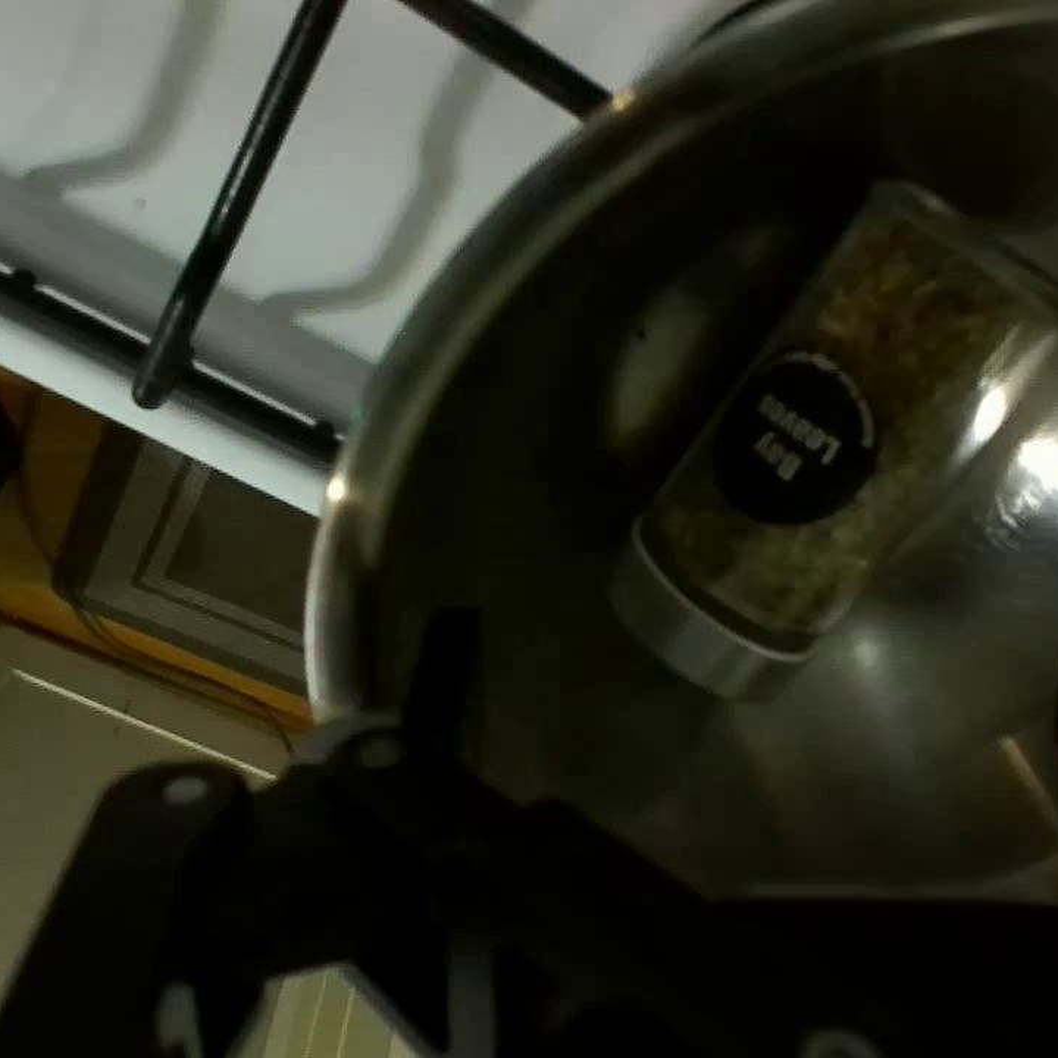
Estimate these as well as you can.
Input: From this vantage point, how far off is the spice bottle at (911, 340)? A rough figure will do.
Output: ~183 mm
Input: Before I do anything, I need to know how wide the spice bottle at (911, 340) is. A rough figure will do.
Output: ~41 mm
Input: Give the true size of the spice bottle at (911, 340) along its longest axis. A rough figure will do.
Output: ~92 mm
